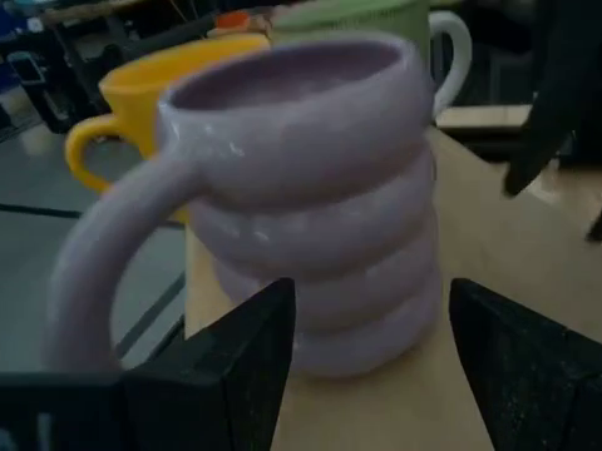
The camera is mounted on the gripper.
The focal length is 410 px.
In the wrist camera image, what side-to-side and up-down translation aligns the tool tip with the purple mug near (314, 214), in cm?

1.7 to the left; 2.4 up

